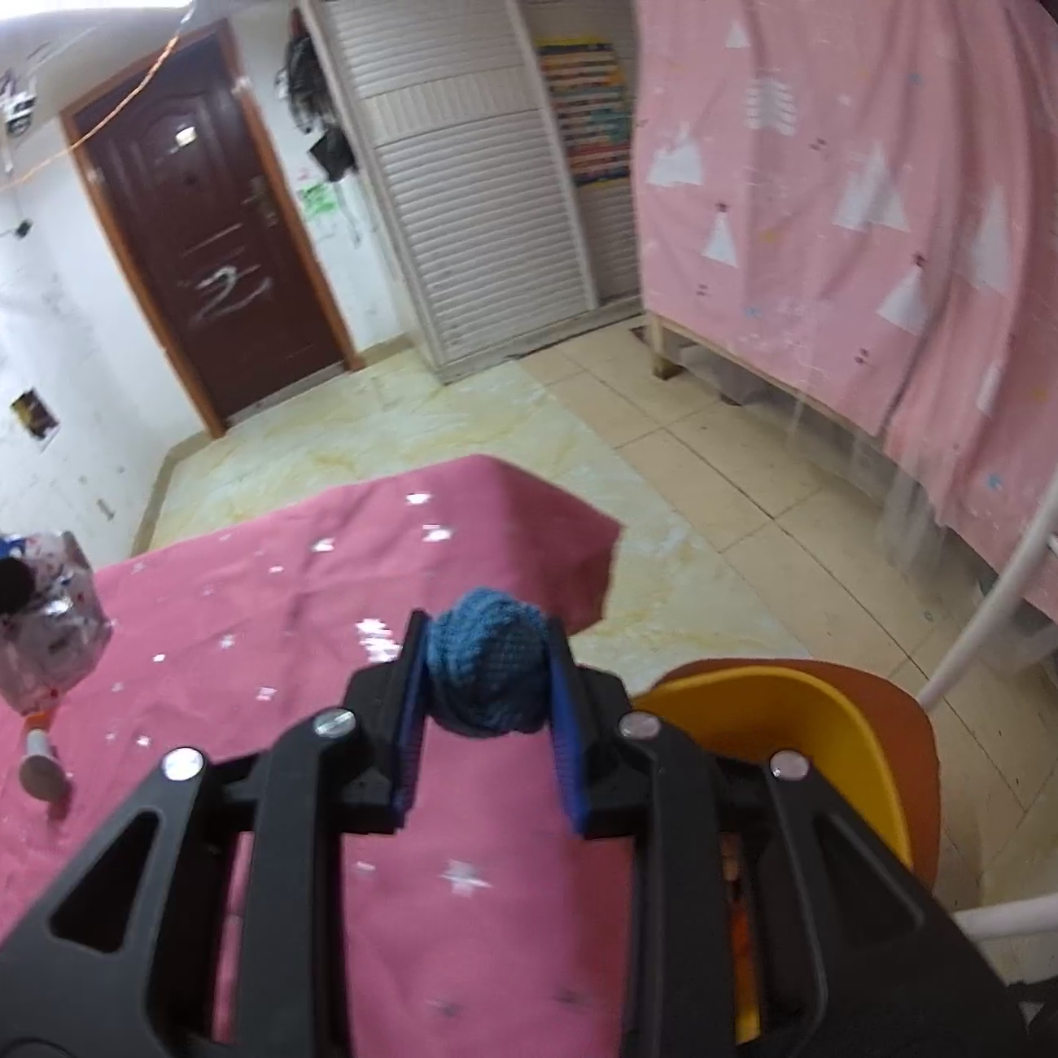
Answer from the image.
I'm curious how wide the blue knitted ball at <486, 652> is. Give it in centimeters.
2.5 centimeters

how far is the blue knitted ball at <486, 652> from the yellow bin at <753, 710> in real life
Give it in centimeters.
27.5 centimeters

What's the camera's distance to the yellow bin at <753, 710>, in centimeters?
28.0 centimeters

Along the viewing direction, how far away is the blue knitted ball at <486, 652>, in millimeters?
99 millimeters

